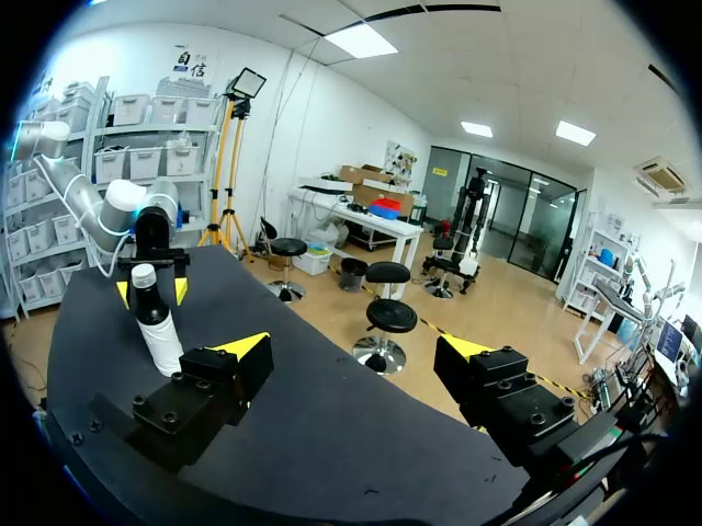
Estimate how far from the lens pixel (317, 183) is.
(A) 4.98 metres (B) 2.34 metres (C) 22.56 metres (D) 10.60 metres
B
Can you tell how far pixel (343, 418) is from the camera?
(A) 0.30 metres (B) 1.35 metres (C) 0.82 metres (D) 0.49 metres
A
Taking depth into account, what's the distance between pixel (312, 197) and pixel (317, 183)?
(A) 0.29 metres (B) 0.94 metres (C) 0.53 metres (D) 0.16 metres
D
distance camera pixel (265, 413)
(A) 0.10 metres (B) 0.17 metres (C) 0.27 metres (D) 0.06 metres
C
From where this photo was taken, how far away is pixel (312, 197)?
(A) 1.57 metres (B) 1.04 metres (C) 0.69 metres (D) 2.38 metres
D
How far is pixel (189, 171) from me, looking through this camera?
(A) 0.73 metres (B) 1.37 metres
B
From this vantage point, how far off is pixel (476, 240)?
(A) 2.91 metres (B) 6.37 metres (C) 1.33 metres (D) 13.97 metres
A
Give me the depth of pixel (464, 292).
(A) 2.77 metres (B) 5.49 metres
A
